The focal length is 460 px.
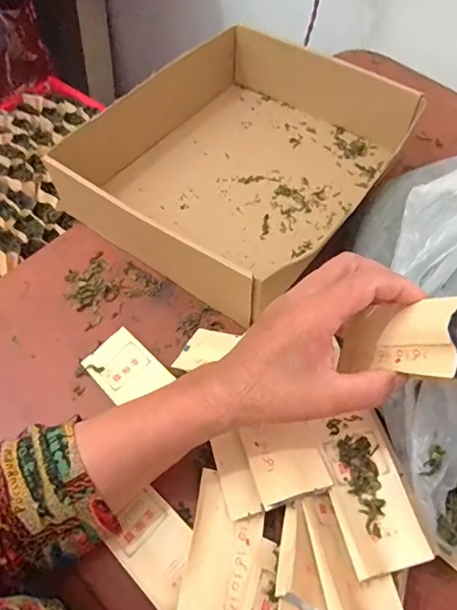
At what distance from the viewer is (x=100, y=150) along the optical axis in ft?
1.69

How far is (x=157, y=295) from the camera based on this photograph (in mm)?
470

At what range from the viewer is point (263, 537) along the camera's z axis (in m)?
0.34

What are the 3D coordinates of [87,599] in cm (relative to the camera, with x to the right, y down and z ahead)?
(-12.0, 25.0, 39.6)

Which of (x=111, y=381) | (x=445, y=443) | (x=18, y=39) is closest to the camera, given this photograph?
(x=445, y=443)

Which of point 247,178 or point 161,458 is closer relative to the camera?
point 161,458

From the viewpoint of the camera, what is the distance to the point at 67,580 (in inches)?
15.67

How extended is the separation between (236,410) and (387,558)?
14.4cm

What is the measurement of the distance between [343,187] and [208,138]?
18.2 centimetres

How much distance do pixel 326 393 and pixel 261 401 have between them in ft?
0.13

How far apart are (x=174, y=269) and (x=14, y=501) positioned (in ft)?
0.87

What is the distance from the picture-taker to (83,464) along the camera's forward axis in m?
0.31

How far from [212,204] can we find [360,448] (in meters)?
0.31

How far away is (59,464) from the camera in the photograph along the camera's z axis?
0.31 m

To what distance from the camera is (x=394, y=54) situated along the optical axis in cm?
74.2

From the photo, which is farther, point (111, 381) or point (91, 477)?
point (111, 381)

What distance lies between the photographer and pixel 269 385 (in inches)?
11.15

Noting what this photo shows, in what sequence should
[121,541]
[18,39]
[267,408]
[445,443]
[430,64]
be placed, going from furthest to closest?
[18,39] > [430,64] > [121,541] > [445,443] > [267,408]

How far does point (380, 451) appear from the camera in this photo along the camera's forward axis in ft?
1.13

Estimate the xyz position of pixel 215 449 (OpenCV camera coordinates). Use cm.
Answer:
(-1.0, 11.4, 36.7)

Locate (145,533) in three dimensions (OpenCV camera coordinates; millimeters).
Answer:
(-64, 175, 356)

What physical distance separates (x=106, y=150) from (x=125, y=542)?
0.40 m
